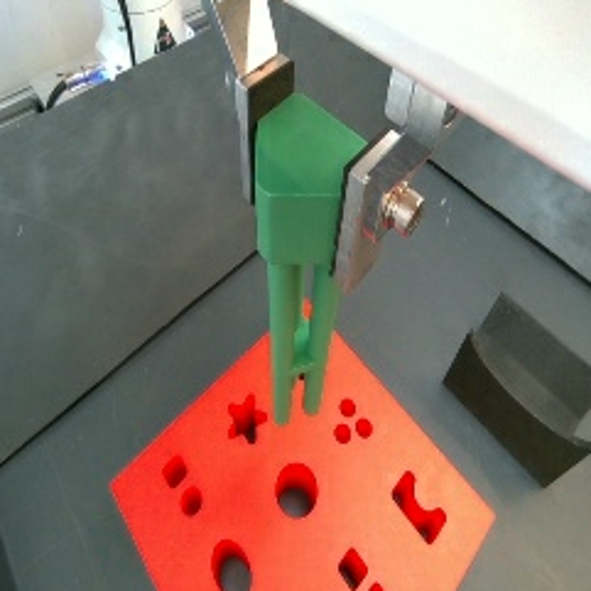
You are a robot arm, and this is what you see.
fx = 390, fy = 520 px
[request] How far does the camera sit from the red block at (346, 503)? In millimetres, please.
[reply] 316 millimetres
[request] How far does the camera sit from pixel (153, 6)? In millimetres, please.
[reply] 522 millimetres
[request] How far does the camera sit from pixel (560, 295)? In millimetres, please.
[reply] 496 millimetres
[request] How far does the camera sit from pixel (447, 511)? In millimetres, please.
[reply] 317 millimetres
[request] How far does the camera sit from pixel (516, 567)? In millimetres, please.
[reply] 344 millimetres
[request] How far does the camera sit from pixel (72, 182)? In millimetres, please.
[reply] 385 millimetres
